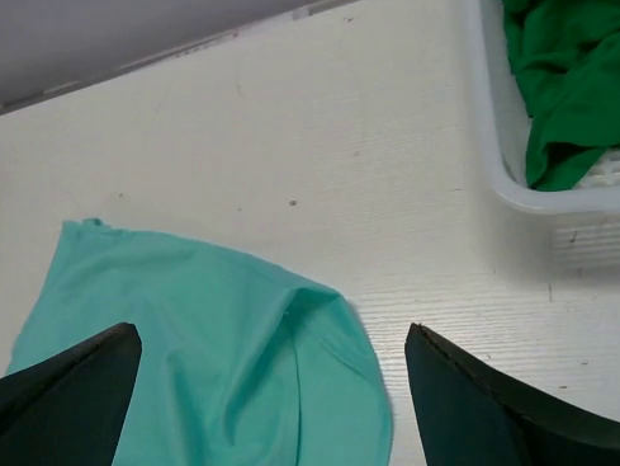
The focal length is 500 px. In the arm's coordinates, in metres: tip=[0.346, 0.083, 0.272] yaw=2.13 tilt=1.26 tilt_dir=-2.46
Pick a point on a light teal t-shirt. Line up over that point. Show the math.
Light teal t-shirt: pixel (251, 460)
Going straight down, the gripper lands at: (411, 411)
Gap right in the picture ~ -0.131 m
Gap up in the picture ~ -0.035 m
Picture right, in the arm's axes = (cos(yaw), sin(yaw)) = (cos(2.13), sin(2.13)) = (-0.531, 0.848)
Picture up, in the arm's axes = (-sin(yaw), cos(yaw)) = (-0.848, -0.531)
Move = gap right * picture right + gap up * picture up = -0.131 * (-0.531, 0.848) + (-0.035) * (-0.848, -0.531) = (0.099, -0.093) m
Goal = tip + move = (0.346, 0.083) + (0.099, -0.093) = (0.445, -0.010) m
Length of the move = sqrt(0.099**2 + (-0.093)**2) = 0.136 m
Already lined up (within 0.02 m)? 0.136 >= 0.02, so no
